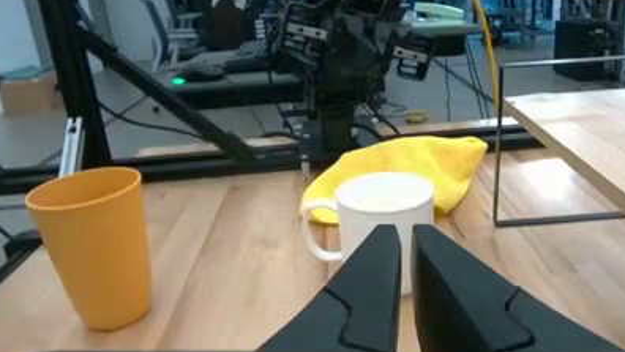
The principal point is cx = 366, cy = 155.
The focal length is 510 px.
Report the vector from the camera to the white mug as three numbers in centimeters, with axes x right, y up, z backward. (2.0, -3.5, -43.7)
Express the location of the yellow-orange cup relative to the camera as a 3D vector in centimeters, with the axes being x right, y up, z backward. (-20.5, -4.1, -38.3)
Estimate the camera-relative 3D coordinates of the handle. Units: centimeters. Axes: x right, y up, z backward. (-4.2, -5.3, -58.4)
